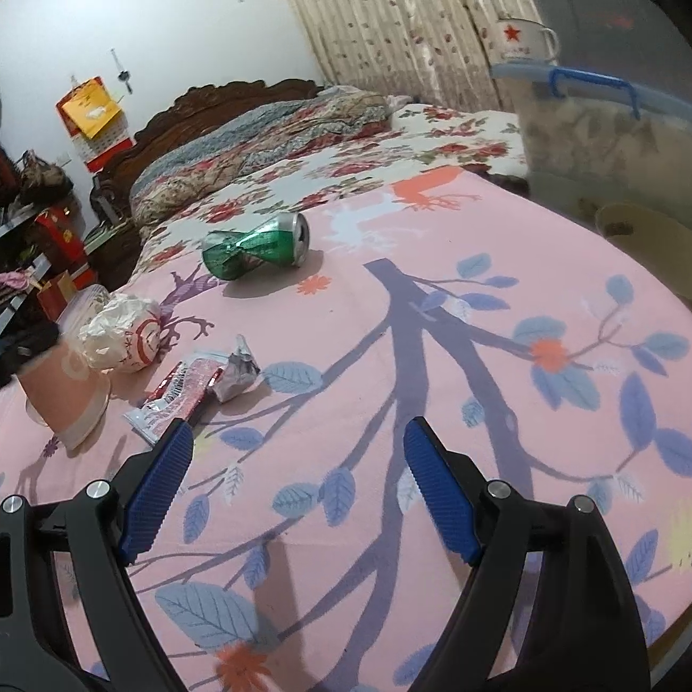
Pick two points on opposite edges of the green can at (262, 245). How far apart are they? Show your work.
True size ≈ 11.1 cm
Edges: (202, 257), (309, 236)
Size in the image = √((309 − 202)² + (257 − 236)²) = 109 px
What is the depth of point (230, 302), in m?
0.324
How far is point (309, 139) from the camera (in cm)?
130.1
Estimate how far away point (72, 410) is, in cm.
21.9
